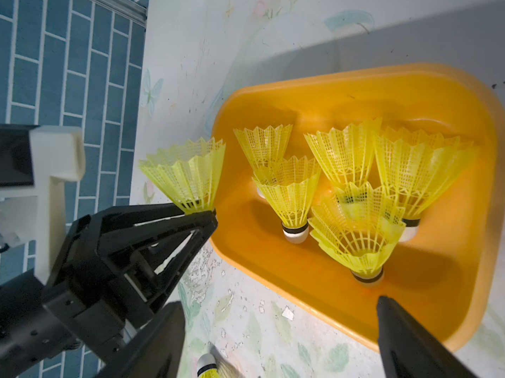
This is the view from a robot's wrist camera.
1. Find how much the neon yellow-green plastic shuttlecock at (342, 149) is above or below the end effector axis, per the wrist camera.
19 mm up.
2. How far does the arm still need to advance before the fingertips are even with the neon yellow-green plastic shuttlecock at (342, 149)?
116 mm.
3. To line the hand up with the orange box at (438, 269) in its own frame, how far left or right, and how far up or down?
125 mm right, then 55 mm down.
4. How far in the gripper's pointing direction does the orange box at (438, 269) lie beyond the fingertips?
71 mm.
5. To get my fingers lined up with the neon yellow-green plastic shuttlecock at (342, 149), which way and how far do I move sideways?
54 mm right.
